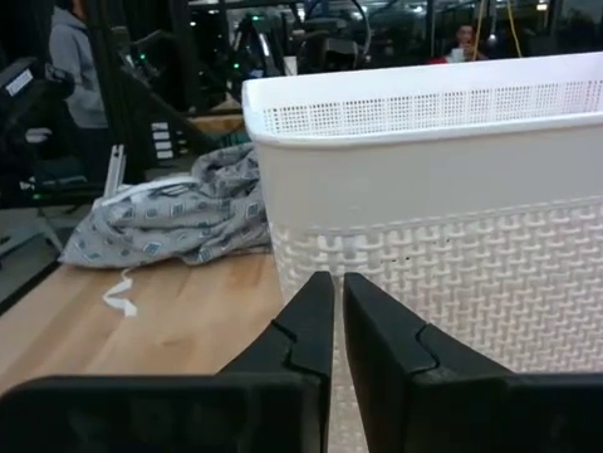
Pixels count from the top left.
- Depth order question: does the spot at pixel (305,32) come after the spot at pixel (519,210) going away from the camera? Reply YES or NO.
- YES
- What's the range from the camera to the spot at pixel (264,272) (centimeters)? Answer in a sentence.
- The spot at pixel (264,272) appears at a camera distance of 49 cm.
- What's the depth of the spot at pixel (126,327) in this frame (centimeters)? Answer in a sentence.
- The spot at pixel (126,327) appears at a camera distance of 41 cm.
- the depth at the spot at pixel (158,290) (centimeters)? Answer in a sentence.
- Relative to the camera, the spot at pixel (158,290) sits at a depth of 47 cm.
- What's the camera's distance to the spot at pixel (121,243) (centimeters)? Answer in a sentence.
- From the viewpoint of this photo, the spot at pixel (121,243) is 51 cm away.
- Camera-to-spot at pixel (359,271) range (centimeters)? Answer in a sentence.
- The spot at pixel (359,271) appears at a camera distance of 12 cm.
